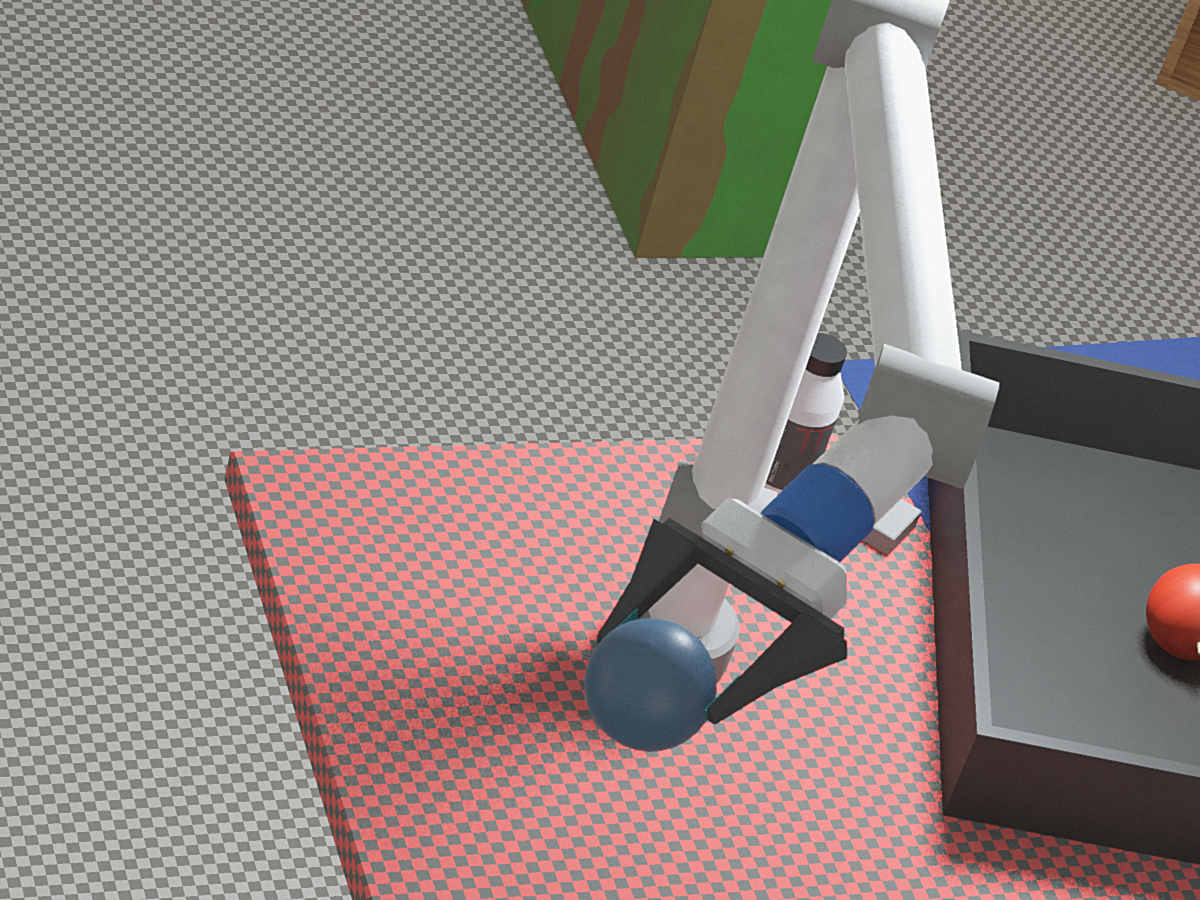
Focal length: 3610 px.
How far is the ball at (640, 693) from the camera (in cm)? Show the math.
Physical size ≈ 6.6 cm
Endpoints: (603, 731), (697, 638)
Size in the image = √((697 − 603)² + (731 − 638)²) = 132 px
Depth = focal length × physical size / size in the image = 3610 × 6.6 / 132 = 180.5 cm
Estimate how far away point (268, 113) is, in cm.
394.6
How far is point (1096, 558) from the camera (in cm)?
249.3
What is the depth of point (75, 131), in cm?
384.4
